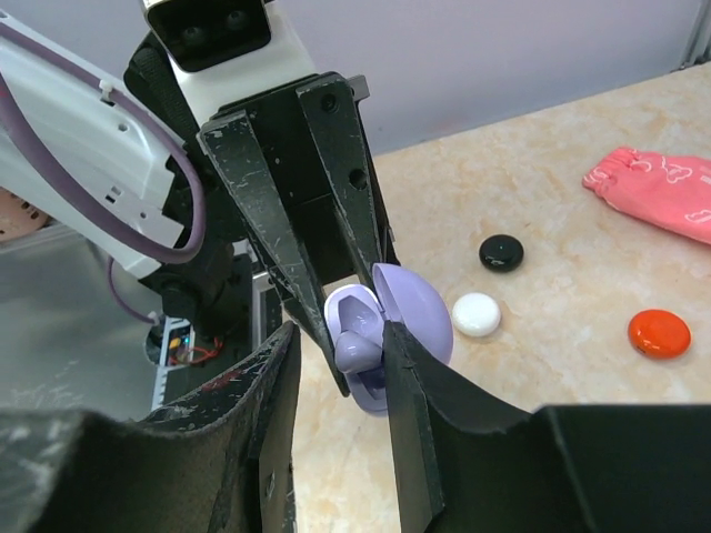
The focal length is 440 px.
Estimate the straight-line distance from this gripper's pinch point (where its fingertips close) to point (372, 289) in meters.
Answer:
0.030

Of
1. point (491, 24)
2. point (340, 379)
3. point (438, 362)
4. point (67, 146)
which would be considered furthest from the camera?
point (491, 24)

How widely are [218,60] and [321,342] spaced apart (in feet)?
0.410

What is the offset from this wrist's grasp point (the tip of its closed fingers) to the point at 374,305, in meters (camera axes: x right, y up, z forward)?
(0.011, 0.007, 0.006)

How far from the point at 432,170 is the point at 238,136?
1.599 feet

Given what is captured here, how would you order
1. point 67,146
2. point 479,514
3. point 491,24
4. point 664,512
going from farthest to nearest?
point 491,24
point 67,146
point 479,514
point 664,512

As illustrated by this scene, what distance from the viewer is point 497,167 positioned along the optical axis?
0.604 meters

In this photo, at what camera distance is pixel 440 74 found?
2.182ft

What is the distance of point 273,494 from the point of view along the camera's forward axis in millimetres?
92

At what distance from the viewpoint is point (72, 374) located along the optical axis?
0.534 m

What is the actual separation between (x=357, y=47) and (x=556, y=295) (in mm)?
432

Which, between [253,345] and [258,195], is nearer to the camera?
[258,195]

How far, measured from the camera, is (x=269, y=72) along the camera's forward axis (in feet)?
0.618

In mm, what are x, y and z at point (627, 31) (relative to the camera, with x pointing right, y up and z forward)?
(414, 363, 655)

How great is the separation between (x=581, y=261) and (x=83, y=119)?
0.482 m

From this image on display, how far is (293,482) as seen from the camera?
407mm

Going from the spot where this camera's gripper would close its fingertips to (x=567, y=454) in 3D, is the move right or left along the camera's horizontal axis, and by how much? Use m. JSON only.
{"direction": "right", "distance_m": 0.020}

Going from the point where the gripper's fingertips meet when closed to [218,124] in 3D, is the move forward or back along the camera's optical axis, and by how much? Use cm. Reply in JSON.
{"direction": "forward", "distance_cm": 2.4}

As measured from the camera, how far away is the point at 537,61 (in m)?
0.670

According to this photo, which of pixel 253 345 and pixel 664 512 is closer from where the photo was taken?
pixel 664 512

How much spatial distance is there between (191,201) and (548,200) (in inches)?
17.01

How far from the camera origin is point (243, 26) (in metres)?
0.169

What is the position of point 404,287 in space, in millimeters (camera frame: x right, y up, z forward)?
(16, -6, 143)

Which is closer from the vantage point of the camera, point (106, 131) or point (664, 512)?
point (664, 512)

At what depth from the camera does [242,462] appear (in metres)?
0.065

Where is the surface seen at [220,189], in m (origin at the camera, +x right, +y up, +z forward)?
(-0.092, 0.055, 0.296)

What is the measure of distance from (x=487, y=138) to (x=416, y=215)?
182 millimetres
